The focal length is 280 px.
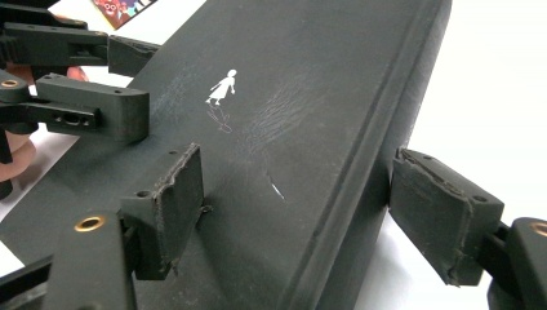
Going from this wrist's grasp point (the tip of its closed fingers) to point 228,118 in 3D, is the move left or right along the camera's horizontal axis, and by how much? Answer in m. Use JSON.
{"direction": "left", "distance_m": 0.028}

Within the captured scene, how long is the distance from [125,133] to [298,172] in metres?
0.081

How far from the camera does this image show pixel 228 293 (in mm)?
86

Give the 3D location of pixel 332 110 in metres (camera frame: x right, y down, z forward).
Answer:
(0.023, -0.017, 0.108)

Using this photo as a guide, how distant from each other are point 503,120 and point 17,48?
258mm

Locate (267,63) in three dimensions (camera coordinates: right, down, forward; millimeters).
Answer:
(-3, -45, 138)

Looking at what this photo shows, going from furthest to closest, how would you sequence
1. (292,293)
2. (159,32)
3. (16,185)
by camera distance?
(159,32)
(16,185)
(292,293)

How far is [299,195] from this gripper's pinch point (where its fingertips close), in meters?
0.018

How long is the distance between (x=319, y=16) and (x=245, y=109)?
7.2cm

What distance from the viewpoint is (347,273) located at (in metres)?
0.082

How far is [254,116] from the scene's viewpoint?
122 mm

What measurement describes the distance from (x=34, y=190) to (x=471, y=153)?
0.205 metres

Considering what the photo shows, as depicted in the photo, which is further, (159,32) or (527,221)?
(159,32)

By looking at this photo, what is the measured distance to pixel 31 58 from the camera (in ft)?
0.524

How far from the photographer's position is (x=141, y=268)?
0.066 metres

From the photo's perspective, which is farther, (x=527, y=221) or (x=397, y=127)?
(x=397, y=127)

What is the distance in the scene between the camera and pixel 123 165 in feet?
0.388

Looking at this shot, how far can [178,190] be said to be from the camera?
0.073m

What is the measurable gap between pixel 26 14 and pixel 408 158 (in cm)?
21.8

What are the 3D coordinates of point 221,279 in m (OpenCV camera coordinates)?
(-0.014, 0.035, 0.078)

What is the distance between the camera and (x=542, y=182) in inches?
4.52

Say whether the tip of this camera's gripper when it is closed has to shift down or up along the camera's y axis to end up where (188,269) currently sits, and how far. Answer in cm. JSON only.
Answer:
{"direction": "down", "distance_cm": 2.7}

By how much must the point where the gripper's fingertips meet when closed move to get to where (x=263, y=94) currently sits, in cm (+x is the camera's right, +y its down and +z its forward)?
(-1.3, -3.1, 0.4)

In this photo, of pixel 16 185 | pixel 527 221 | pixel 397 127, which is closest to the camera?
pixel 527 221

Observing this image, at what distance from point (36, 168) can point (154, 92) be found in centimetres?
12.5

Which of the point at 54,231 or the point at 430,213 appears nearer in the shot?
the point at 430,213

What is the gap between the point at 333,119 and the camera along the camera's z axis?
0.100 m
